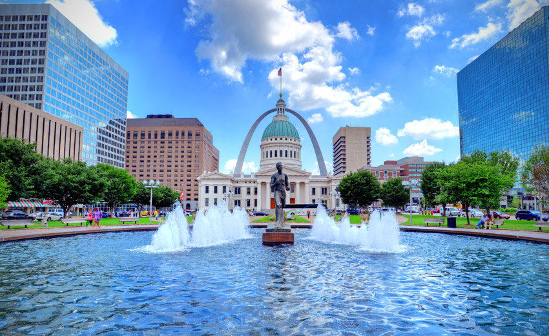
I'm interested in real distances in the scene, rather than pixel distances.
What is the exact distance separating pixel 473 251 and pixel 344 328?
14.1 m

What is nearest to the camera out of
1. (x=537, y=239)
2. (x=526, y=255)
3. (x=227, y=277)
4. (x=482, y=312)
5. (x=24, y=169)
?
(x=482, y=312)

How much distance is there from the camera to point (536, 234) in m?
23.1

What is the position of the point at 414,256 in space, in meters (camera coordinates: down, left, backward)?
(4.07, -6.46, -14.88)

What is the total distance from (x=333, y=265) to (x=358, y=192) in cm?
6536

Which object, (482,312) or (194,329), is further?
(482,312)

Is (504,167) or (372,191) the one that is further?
(372,191)

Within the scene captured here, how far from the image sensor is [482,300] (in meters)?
8.11

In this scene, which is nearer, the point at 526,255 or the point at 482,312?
the point at 482,312

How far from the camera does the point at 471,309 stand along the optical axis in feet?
24.2

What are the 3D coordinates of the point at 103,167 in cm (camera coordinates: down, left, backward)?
(-19, 3360, -6312)

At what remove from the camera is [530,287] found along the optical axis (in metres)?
9.27

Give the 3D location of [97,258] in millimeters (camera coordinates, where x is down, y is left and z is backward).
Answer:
(3911, 7613, -13883)

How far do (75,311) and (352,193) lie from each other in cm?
7292

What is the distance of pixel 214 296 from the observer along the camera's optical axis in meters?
8.15

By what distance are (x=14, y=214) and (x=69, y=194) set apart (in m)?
11.4

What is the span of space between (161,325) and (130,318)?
0.85 meters

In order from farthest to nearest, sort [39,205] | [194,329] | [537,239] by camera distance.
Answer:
[39,205] > [537,239] > [194,329]

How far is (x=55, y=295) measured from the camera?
8266mm

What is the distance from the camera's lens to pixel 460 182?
36.4 metres

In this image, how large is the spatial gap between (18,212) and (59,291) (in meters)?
52.0

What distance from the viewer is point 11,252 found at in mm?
15648

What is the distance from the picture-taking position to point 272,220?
4388 centimetres
